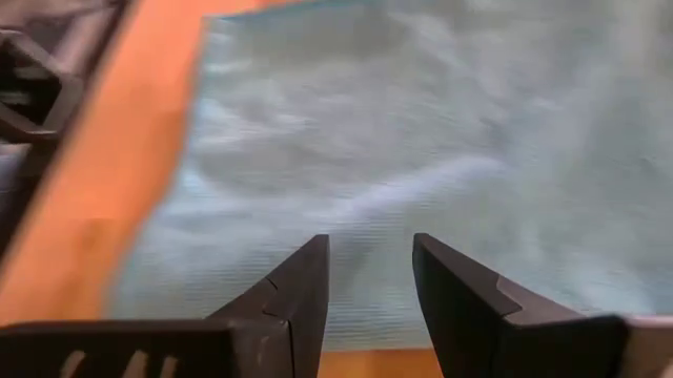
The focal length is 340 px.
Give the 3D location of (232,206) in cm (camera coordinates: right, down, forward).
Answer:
(-5.1, 0.8, 16.5)

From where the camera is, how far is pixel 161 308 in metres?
0.147

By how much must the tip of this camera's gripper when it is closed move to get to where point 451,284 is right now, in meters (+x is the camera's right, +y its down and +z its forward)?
(0.015, 0.003, -0.032)

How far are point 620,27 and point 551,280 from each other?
0.146 meters

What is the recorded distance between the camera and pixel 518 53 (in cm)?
18.0

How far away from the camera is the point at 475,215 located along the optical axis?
0.143m

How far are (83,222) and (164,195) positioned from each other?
0.045 meters

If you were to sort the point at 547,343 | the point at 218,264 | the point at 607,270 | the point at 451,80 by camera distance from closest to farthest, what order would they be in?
the point at 547,343
the point at 607,270
the point at 218,264
the point at 451,80

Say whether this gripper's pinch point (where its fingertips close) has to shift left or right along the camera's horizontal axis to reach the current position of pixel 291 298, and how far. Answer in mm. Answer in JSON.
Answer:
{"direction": "left", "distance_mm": 20}

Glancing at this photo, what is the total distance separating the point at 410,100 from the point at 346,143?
41 mm

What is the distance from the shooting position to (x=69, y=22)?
8.98 inches

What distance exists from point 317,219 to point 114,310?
0.098m

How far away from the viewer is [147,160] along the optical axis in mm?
187

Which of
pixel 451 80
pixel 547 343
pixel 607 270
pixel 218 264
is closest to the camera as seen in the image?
pixel 547 343

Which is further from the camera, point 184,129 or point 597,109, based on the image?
point 184,129

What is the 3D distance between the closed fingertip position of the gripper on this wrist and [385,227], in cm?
4.0

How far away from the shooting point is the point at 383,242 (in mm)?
145

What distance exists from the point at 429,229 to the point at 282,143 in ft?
0.282

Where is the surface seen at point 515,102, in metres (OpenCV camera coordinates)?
(0.087, -0.043, 0.166)

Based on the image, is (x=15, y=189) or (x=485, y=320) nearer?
(x=485, y=320)

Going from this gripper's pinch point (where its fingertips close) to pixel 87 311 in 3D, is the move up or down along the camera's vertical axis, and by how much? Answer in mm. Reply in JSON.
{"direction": "down", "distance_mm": 36}

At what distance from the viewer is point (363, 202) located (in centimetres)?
15.5

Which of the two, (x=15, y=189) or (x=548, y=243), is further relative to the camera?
(x=15, y=189)

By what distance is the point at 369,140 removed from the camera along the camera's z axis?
0.558ft

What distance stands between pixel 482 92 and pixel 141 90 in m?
0.203

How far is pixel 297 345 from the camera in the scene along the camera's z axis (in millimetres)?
62

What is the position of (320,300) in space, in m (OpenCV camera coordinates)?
(-0.005, 0.027, 0.084)
